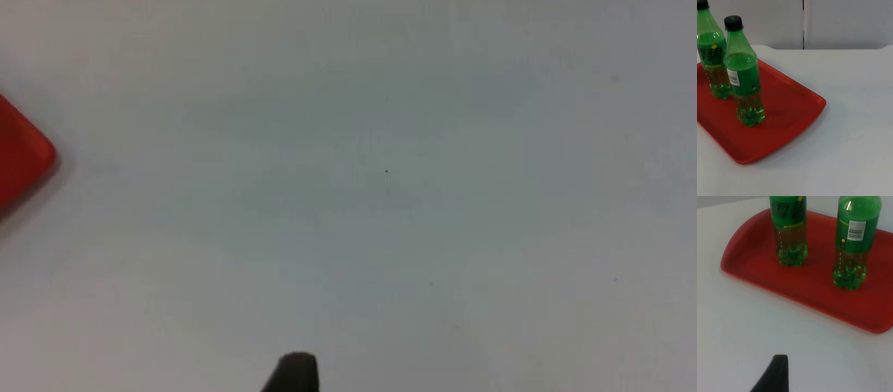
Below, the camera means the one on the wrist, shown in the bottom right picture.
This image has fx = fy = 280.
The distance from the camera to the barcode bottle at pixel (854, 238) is 42 centimetres.
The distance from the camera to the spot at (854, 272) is 48 centimetres.
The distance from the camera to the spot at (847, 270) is 48 centimetres.
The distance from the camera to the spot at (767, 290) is 52 centimetres.
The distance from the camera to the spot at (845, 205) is 39 centimetres.
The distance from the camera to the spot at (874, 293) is 50 centimetres.
